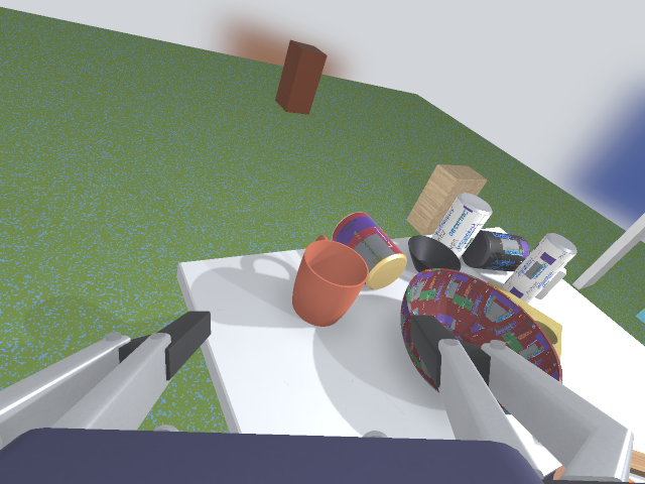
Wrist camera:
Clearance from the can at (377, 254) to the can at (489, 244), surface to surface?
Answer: 20 cm
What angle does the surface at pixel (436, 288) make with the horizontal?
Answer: 67 deg
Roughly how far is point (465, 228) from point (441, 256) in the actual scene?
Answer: 6 cm
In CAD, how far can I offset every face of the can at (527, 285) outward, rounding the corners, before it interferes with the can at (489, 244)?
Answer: 2 cm
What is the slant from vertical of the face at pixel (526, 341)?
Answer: 18 deg
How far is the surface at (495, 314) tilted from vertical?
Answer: 22 deg
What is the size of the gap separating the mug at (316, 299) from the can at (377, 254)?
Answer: 4 cm
